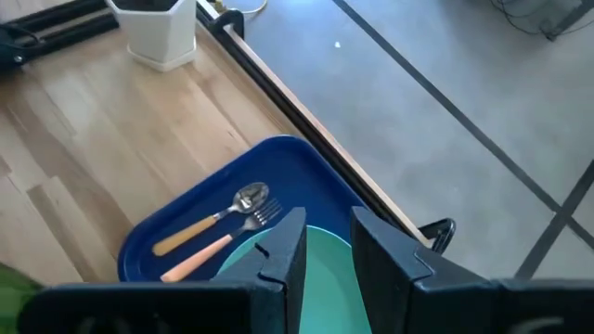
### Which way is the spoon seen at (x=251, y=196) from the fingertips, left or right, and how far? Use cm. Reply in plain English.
Close to 9.5 centimetres left.

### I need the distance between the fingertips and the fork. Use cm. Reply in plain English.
About 40.2 centimetres straight-line.

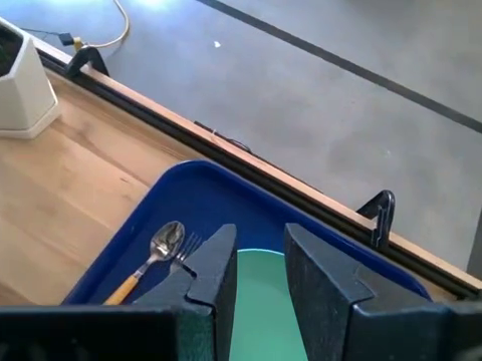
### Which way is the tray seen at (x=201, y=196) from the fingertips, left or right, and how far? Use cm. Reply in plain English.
Close to 6.2 centimetres left.

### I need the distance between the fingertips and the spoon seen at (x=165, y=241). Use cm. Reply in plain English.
About 38.8 centimetres straight-line.

